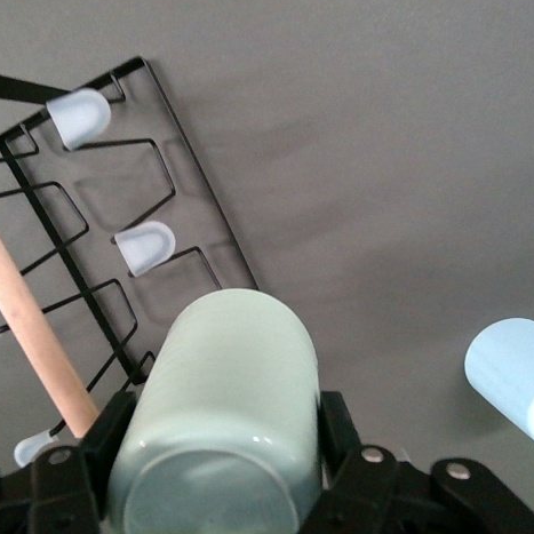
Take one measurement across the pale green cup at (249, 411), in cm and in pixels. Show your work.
Real span ~ 5.7 cm
Opposite edges: (134, 411), (318, 411)
Span in the image = 318 - 134 = 184 px
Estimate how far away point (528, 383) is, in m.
0.302
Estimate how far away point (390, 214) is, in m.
0.343
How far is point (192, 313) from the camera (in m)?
0.185
